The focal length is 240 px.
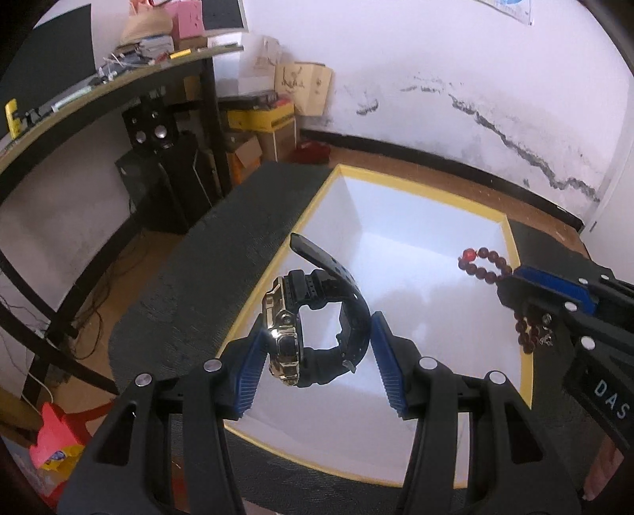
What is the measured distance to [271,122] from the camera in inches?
41.10

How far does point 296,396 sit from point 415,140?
160.3 cm

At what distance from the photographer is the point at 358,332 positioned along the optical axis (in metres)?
0.116

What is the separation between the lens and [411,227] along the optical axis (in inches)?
12.99

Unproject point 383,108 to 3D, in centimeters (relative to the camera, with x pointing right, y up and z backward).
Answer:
(41.2, 93.3, -128.7)

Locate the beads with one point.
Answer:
(481,265)

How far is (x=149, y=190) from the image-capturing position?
81.4 centimetres

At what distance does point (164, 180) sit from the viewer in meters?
0.757

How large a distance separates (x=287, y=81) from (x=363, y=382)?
156.4cm

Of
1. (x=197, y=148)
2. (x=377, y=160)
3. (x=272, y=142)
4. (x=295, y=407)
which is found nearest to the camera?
(x=295, y=407)

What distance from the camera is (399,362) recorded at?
0.258 feet

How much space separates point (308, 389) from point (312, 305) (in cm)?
16.3

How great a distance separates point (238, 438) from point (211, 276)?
217 millimetres

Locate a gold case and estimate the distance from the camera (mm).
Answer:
[284,347], 97 mm

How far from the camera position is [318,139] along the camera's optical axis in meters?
1.587

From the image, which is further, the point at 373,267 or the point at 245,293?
the point at 373,267

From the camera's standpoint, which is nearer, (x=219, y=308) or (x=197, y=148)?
(x=219, y=308)

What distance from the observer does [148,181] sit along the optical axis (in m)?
0.776

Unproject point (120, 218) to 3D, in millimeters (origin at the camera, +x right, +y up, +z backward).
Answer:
(-969, 189, -886)
